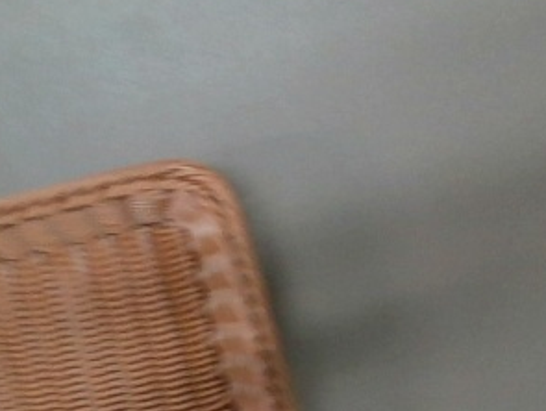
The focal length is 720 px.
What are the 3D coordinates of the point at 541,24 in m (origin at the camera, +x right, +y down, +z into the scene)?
(0.166, -0.111, 0.453)

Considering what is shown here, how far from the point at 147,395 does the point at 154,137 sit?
0.536 ft

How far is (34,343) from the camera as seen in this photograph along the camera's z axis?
448 mm

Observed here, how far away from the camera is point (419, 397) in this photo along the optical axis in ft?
1.552

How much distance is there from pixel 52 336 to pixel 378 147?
237 mm

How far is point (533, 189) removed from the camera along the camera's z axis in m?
0.464

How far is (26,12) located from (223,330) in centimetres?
22.1

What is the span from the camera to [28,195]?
392 millimetres

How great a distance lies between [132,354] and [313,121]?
0.611 ft

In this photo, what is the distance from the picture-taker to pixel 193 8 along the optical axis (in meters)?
0.438

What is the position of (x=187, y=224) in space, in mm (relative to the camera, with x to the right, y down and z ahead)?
(-52, 13, 442)

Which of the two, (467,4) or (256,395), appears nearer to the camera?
(256,395)

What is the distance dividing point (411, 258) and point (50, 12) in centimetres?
26.6

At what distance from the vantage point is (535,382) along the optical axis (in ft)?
1.568

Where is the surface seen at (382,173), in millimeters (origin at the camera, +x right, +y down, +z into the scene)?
(69, -20, 456)

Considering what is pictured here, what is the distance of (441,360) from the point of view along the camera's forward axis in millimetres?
472

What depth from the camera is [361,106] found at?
0.451 metres

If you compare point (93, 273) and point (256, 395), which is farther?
point (93, 273)

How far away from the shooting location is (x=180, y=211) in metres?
0.428

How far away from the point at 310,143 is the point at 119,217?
0.125 m
